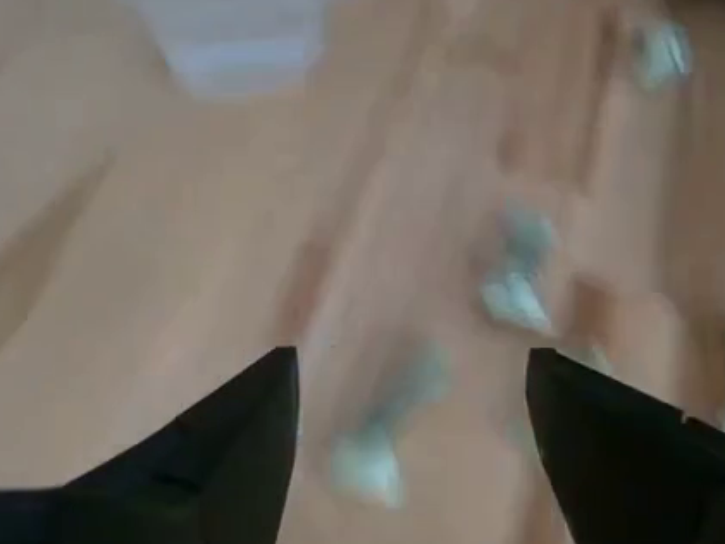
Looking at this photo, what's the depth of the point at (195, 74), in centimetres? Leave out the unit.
24.1
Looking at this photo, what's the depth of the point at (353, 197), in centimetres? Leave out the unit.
22.9
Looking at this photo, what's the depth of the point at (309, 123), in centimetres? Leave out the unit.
24.6
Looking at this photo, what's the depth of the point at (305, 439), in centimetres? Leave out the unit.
18.4
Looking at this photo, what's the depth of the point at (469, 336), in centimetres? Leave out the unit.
20.3
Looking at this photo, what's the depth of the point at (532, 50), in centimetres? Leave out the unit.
27.4
